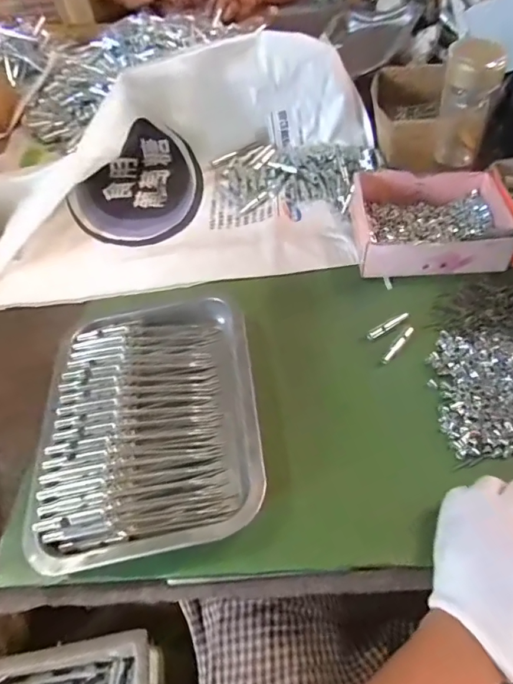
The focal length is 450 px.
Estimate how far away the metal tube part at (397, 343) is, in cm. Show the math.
Edge pixels: (412, 326), (382, 364)
Real size ~ 5.1 cm
Size in the image = sqrt((412 - 382)**2 + (364 - 326)**2) = 48 px
Depth = focal length * real size / size in the image = 450 * 5.1 / 48 = 47.8 cm
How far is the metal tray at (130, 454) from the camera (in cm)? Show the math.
Edge pixels: (145, 309), (145, 557)
Real size ~ 23.5 cm
Size in the image = 557 - 309 = 248 px
Depth = focal length * real size / size in the image = 450 * 23.5 / 248 = 42.6 cm
